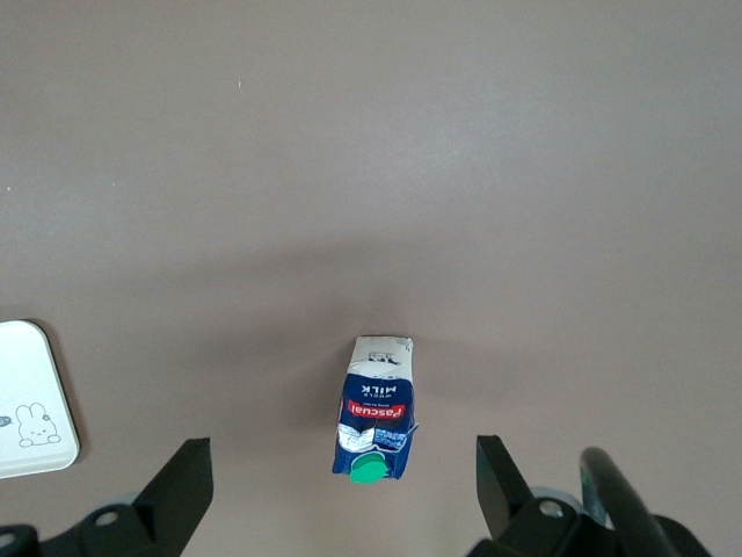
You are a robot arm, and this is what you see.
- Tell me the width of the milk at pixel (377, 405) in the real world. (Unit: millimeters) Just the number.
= 73
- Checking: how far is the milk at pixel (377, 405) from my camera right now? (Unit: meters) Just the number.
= 0.444
